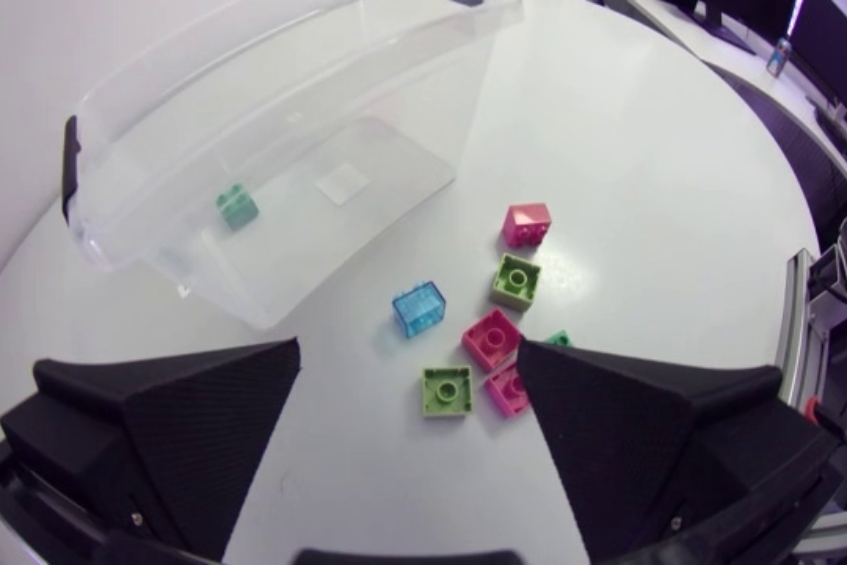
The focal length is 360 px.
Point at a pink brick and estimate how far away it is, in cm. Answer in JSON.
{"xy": [490, 339], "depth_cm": 23.7}
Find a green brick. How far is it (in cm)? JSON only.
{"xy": [447, 391], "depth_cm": 22.1}
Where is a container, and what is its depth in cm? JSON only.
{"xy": [308, 110], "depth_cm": 12.9}
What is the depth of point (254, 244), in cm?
17.9
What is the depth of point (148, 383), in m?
0.044
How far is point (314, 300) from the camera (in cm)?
27.0
